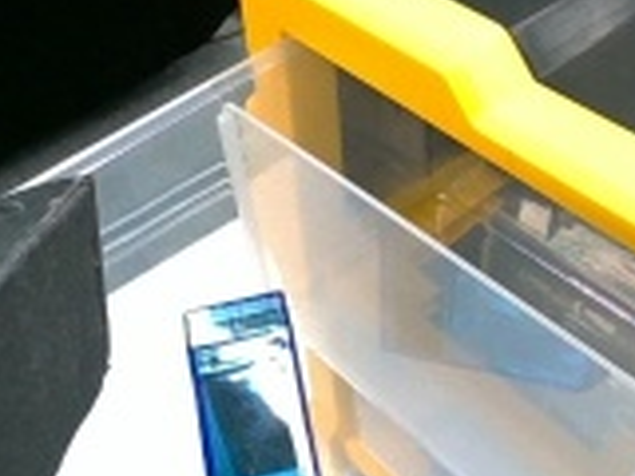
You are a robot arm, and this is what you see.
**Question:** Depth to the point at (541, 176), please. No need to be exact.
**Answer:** 15 cm

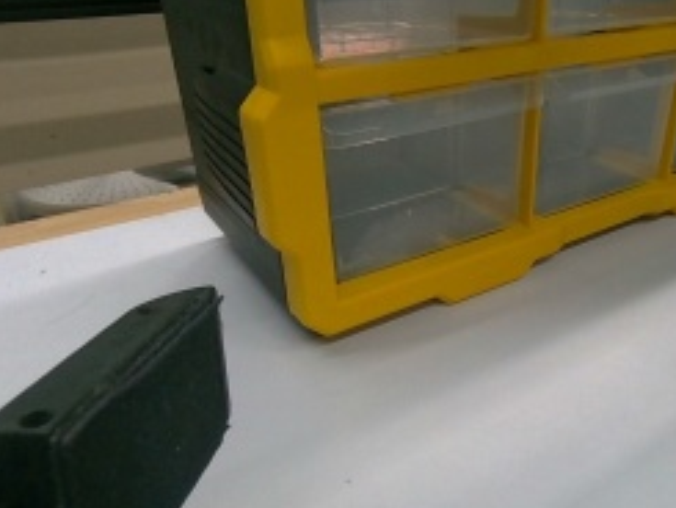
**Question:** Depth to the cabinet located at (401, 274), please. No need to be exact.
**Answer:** 28 cm

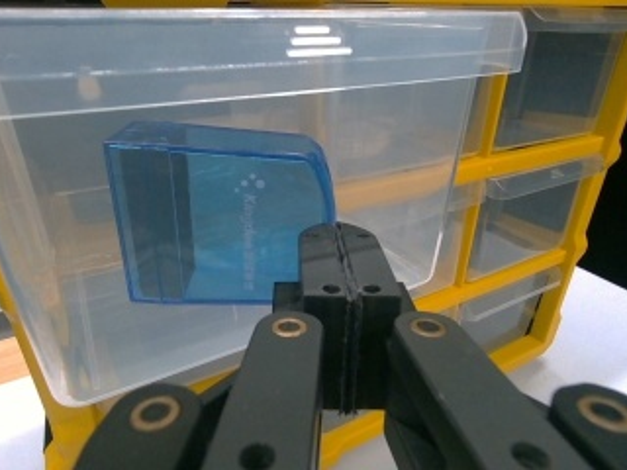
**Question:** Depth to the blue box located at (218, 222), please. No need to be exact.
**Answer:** 13 cm

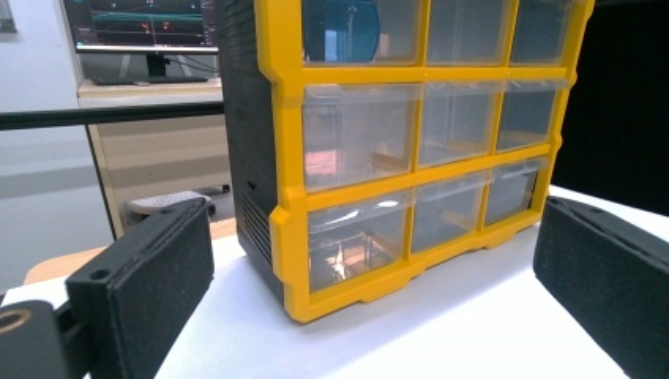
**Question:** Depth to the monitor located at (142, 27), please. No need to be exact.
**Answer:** 146 cm

